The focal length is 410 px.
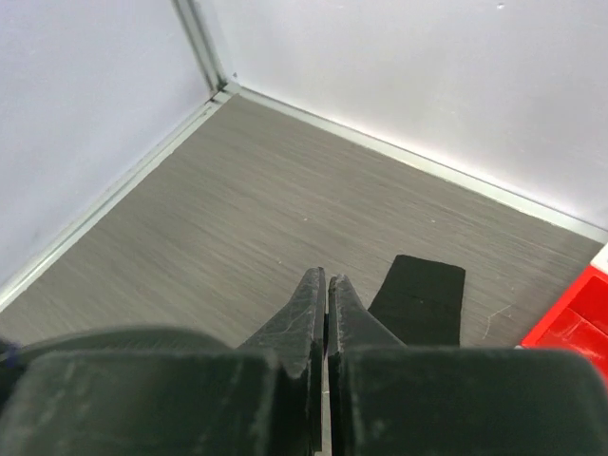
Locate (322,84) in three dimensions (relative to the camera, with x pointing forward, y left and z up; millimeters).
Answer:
(647, -30, 226)

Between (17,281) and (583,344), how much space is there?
0.747 meters

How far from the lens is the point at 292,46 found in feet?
2.061

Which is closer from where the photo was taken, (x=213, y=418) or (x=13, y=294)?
(x=213, y=418)

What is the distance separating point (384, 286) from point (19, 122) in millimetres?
527

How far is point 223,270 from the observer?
55.3cm

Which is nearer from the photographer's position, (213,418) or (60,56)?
(213,418)

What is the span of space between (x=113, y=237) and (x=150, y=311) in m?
0.143

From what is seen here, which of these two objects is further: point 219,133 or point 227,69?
point 227,69

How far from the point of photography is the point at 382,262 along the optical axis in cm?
52.1

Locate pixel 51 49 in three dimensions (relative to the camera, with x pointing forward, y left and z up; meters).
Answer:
(0.567, 0.331, 0.235)

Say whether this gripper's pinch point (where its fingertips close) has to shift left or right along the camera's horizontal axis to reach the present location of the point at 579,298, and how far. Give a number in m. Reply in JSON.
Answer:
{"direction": "right", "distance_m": 0.293}

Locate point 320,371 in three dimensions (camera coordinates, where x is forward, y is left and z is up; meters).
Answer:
(0.072, -0.003, -0.025)

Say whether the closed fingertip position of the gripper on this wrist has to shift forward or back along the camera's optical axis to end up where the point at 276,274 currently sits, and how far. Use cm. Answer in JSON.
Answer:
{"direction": "forward", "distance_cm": 38.9}

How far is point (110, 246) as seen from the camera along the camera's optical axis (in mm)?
603

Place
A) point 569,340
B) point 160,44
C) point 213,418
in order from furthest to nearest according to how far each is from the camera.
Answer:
point 160,44
point 569,340
point 213,418

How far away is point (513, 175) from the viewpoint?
21.18 inches

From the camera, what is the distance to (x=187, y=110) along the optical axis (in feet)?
2.588

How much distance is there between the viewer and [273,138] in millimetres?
674

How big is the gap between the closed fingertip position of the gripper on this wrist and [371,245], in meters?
0.397

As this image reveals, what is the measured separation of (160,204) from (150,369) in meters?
0.633

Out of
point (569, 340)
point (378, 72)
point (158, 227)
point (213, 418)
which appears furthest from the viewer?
point (158, 227)

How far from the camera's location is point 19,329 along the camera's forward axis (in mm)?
553

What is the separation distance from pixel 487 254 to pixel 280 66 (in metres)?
0.437

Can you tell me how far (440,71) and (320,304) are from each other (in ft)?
1.543

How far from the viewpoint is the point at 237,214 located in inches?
23.61

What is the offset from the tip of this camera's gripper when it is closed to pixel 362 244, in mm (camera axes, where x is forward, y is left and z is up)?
(392, -69, -2)
